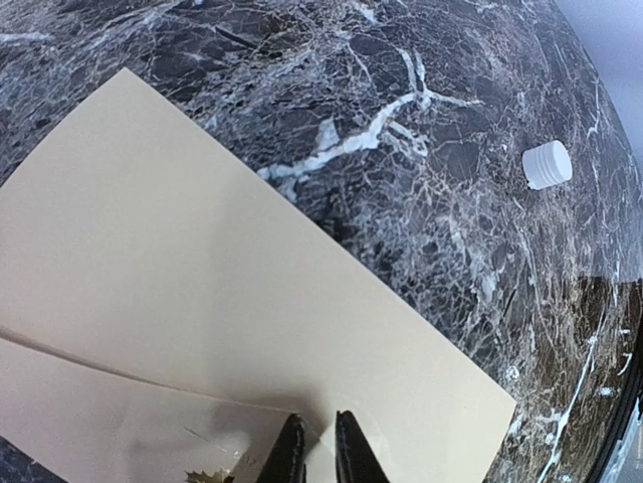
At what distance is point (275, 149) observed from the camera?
107 mm

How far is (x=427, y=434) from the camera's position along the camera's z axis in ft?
0.380

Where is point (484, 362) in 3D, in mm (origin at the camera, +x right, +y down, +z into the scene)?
(76, 53, 134)

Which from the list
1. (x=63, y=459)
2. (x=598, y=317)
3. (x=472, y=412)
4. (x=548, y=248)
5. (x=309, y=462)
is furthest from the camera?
(x=598, y=317)

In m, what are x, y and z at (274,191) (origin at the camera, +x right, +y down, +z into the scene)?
(-0.012, -0.016, 0.104)

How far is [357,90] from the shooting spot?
0.124 meters

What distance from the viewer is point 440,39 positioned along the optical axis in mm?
155

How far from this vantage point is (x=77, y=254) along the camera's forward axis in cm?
7.7

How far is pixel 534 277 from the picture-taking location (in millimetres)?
158

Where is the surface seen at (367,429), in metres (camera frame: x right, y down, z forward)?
(0.018, 0.063, 0.105)

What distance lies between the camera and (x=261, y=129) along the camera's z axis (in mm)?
106

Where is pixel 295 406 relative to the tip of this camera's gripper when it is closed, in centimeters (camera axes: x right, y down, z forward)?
(-0.8, -0.5, 0.4)

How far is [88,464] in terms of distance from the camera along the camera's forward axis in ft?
0.225

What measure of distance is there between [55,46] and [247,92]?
0.071 m

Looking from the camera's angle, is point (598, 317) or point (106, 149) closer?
point (106, 149)

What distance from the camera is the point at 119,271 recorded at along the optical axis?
82 mm

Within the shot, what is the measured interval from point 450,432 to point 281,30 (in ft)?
0.571

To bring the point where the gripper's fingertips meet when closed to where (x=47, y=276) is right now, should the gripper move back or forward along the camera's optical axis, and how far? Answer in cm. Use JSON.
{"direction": "back", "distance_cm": 2.0}

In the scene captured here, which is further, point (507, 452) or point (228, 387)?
point (507, 452)

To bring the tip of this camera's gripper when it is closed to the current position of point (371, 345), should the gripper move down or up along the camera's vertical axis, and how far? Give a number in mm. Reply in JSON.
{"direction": "up", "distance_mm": 20}

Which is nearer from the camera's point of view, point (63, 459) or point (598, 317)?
point (63, 459)

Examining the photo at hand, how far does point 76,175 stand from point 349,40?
0.114 metres

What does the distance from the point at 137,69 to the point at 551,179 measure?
19.8 centimetres

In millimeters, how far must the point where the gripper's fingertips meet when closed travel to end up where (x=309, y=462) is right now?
17

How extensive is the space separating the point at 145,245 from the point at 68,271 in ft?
0.075

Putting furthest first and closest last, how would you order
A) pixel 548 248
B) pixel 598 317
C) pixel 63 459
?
pixel 598 317 > pixel 548 248 > pixel 63 459

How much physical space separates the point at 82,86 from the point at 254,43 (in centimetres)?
6.1
